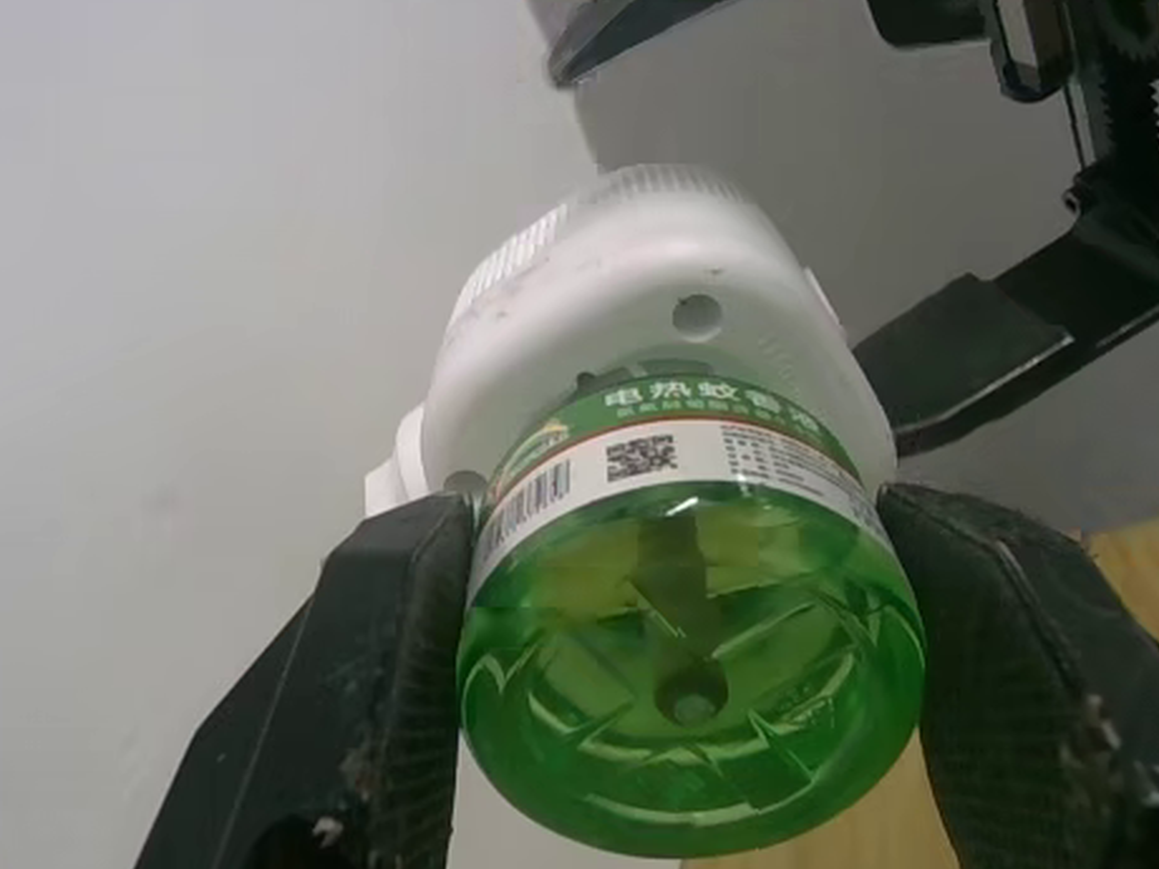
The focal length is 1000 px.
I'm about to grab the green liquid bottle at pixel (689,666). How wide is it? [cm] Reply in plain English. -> Somewhere near 3.6 cm.
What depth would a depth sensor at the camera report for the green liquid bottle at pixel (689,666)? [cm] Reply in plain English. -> Depth: 8.3 cm.
